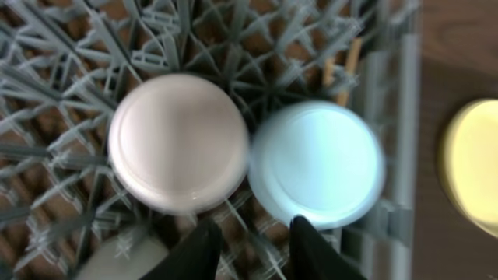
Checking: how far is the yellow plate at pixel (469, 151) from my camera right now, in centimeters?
34.8 cm

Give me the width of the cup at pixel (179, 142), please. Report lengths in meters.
0.100 m

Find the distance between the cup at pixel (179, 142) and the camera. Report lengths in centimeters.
18.1 cm

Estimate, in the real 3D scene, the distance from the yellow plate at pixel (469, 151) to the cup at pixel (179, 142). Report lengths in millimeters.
393 mm

